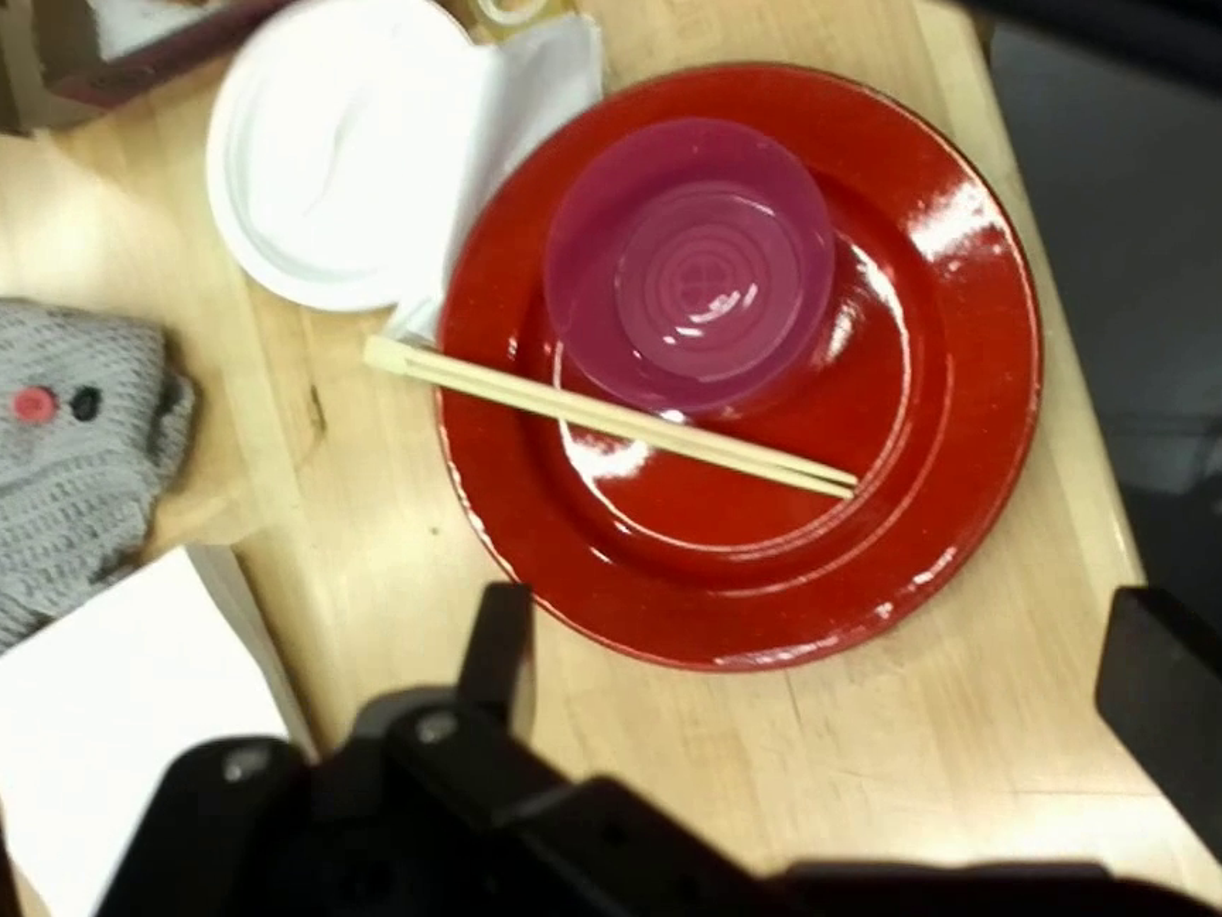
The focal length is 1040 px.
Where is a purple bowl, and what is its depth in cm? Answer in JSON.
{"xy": [693, 238], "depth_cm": 45.4}
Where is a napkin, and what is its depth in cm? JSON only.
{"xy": [379, 118], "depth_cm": 48.7}
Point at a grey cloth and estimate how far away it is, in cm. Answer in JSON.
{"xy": [14, 497], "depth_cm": 52.7}
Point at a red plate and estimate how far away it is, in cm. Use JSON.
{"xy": [719, 571], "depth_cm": 45.2}
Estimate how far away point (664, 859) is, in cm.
8.7
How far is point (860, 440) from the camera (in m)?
0.440
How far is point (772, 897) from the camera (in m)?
0.082
